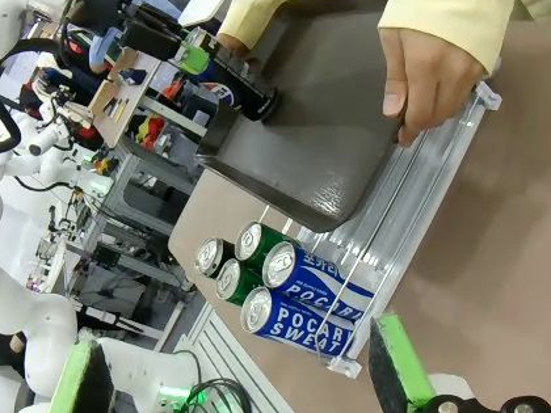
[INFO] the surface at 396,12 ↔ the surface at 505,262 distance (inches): 10.6
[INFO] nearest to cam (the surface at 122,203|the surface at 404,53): surface at 404,53
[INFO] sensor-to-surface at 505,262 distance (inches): 17.4
